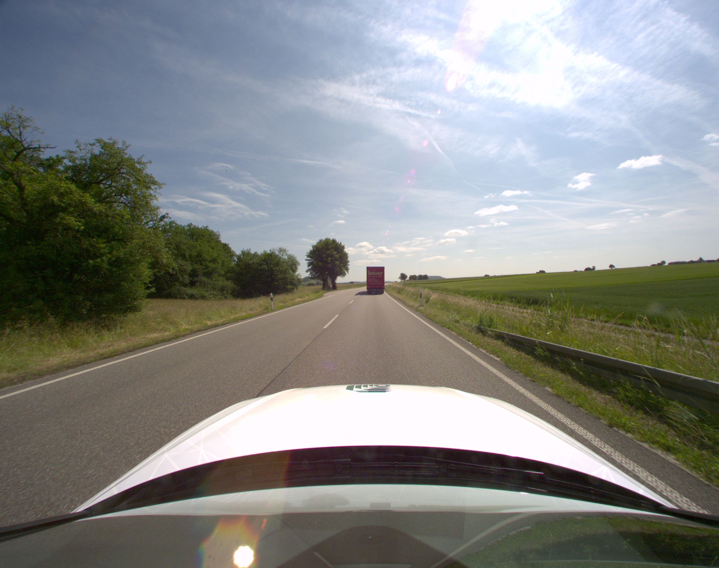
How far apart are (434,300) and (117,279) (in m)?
19.0

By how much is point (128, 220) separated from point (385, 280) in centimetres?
2814

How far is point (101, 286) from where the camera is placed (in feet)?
43.6

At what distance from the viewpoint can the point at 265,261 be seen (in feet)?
199

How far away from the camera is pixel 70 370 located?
5128mm

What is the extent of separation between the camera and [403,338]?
7.57 m

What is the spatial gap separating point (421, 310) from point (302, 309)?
7444 mm

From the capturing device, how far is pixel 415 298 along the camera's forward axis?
27.3m

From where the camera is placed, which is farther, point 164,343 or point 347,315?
point 347,315

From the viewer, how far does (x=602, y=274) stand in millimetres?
52438

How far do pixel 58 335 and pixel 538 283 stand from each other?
178 feet

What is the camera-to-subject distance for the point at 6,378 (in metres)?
4.83

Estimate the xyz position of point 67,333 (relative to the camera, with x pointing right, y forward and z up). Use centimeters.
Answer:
(-1067, 967, -181)

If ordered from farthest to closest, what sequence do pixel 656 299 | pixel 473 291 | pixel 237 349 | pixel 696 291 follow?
pixel 473 291 > pixel 696 291 > pixel 656 299 > pixel 237 349

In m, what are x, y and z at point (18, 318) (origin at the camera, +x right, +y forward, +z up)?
(-12.64, 9.82, -1.31)

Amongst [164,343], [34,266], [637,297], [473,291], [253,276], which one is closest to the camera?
[164,343]

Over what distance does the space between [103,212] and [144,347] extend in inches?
286

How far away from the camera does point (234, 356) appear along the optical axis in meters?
5.87

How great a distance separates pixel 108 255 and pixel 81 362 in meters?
7.40

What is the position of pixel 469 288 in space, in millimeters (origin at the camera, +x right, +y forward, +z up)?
(17127, 43788, -966)

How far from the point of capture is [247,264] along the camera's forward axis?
64007 millimetres

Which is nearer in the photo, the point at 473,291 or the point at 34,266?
the point at 34,266

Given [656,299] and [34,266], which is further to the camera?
[656,299]
